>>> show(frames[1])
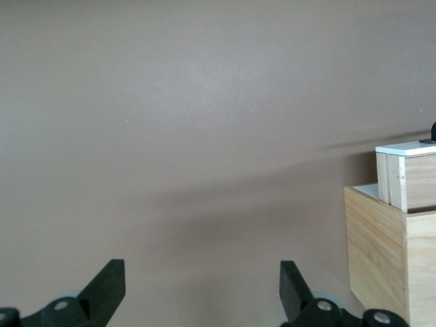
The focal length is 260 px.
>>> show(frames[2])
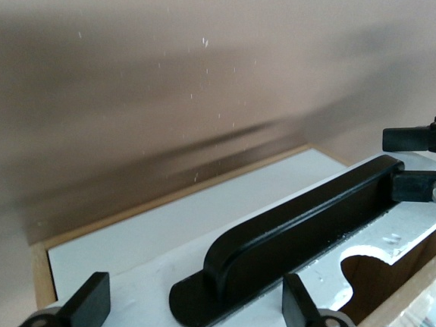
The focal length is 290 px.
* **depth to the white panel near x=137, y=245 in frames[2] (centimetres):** 26.7
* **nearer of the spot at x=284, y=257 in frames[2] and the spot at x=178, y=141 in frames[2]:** spot at x=284, y=257 in frames[2]
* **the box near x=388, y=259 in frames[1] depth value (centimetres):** 44.3
